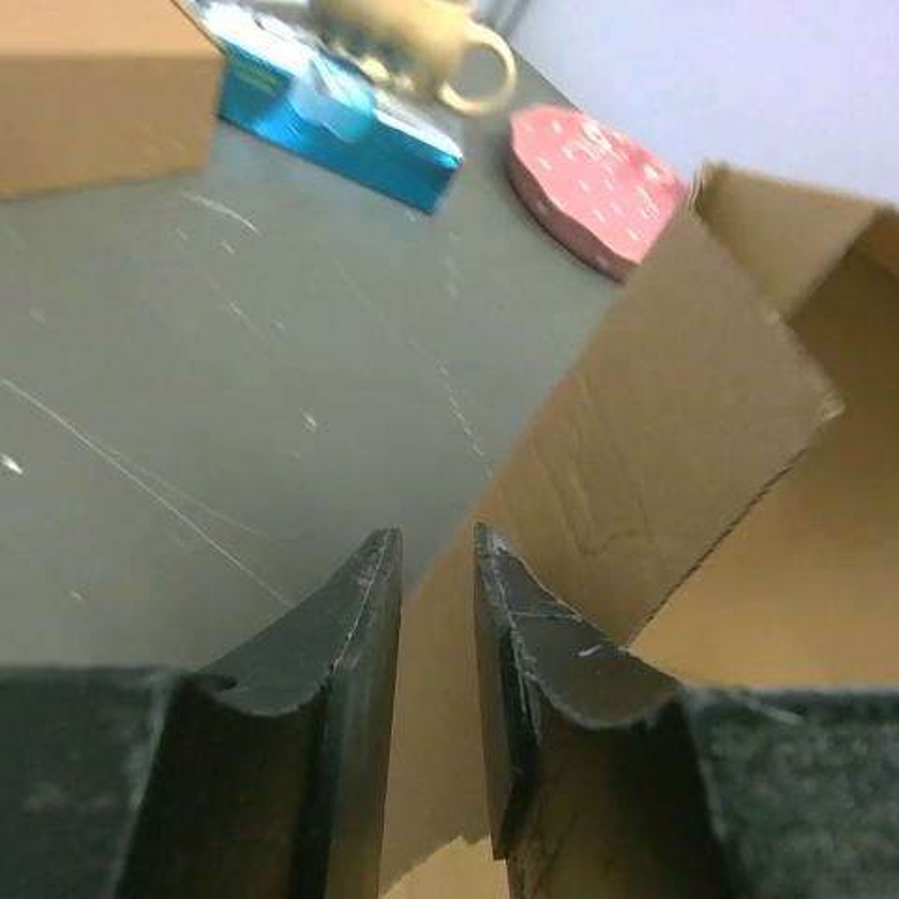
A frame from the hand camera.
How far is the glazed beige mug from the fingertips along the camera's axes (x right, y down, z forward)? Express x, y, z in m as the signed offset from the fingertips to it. (-0.013, -0.260, 0.282)
